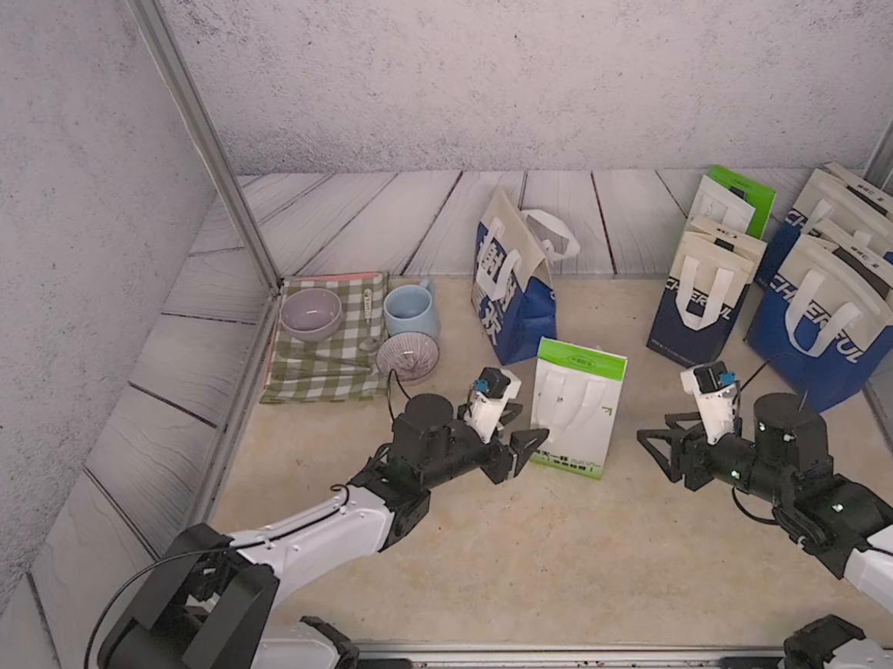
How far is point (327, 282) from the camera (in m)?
1.226
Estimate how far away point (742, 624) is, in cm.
80.5
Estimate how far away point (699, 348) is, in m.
1.052
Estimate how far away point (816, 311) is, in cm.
95.4
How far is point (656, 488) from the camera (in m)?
0.932
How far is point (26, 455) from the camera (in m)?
0.642
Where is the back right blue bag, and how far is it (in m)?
(821, 325), 0.946 m
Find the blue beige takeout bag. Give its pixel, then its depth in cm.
(834, 194), 101.1 cm
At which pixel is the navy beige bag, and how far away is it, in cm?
(716, 259), 91.1 cm
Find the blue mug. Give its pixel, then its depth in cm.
(408, 307), 112.4 cm
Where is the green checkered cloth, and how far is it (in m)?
(342, 367), 1.087 m
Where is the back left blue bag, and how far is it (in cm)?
(517, 251), 96.8 cm
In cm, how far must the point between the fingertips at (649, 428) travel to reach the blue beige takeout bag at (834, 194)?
57.3
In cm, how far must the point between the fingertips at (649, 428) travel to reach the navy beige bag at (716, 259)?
30.6
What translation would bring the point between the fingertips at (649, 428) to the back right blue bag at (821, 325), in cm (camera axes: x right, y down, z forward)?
32.0, -13.6, 16.9
